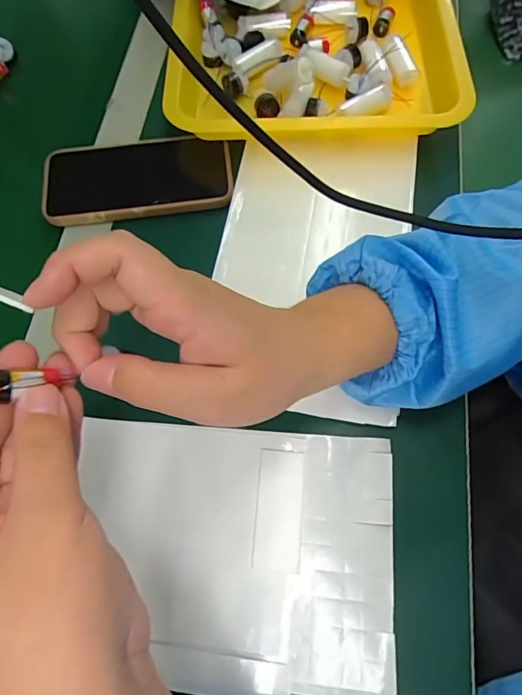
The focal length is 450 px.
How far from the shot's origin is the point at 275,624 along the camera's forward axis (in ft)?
0.906

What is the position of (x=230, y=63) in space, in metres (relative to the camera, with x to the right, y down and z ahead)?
(-0.029, -0.273, 0.437)

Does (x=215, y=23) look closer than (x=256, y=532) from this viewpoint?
No

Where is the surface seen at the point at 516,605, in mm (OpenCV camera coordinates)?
(151, 152, 268)

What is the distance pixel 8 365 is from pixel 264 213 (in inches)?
9.89

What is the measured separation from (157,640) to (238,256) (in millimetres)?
272

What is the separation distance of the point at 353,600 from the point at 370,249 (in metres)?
0.215

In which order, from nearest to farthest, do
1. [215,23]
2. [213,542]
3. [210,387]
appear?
[210,387]
[213,542]
[215,23]

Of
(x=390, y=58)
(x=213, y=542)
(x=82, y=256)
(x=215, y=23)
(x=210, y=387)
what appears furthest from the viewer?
(x=215, y=23)

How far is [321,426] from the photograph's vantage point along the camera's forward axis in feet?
1.040

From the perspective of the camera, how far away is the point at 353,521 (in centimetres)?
29.6

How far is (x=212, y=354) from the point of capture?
20.6cm

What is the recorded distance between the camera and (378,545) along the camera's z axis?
0.290 meters

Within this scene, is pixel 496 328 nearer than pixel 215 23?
Yes

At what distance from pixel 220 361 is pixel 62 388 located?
2.86 inches

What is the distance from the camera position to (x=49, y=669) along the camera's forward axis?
0.147 m

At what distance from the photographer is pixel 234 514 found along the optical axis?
0.990ft

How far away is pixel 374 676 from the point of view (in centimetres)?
26.2

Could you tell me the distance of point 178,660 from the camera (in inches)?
10.63

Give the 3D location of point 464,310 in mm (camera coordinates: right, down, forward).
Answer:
(123, -23, 275)

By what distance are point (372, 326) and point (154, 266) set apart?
0.129m

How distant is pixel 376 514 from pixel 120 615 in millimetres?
176

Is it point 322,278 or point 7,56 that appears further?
point 7,56
